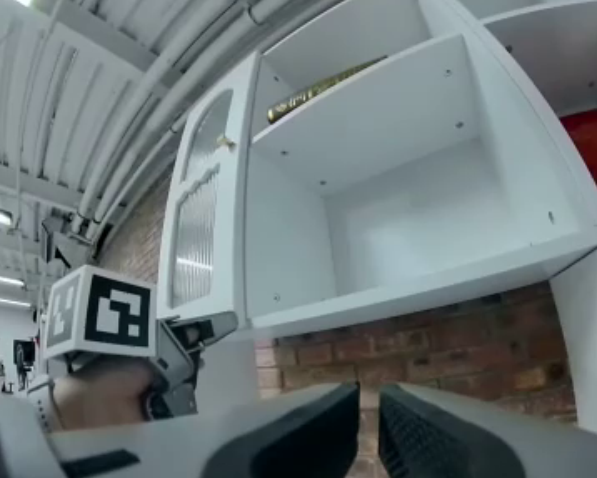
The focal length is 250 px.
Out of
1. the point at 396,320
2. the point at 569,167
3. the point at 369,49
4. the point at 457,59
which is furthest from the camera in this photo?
the point at 369,49

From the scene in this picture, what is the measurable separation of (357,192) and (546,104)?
430 millimetres

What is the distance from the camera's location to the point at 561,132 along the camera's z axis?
14.3cm

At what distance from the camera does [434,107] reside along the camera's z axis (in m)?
0.37

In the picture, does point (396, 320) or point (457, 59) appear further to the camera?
point (396, 320)

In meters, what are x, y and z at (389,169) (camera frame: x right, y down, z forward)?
(0.195, -0.160, 0.530)

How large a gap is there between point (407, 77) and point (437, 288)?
32.2cm

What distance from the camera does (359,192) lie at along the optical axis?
1.872ft

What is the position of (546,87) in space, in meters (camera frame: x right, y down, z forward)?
(0.395, -0.284, 0.267)

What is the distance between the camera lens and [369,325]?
0.53 m

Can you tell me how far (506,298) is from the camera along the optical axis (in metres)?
0.35

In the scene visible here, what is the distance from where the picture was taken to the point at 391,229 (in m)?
0.49

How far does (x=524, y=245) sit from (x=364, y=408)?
482mm

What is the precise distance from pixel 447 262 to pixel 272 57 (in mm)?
641

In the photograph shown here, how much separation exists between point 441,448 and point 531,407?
18.88 inches

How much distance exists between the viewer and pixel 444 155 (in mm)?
453

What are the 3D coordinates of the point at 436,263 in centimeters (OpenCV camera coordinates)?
(25.0, 4.4, 41.4)

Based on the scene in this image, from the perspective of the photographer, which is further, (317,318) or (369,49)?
(369,49)

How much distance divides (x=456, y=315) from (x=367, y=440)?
356 mm

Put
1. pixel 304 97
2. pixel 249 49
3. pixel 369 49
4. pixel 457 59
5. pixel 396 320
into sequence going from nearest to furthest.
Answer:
pixel 457 59
pixel 304 97
pixel 396 320
pixel 369 49
pixel 249 49

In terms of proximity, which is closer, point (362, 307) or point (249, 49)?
point (362, 307)

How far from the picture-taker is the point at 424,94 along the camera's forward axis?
1.139 feet

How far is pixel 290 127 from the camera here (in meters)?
0.43
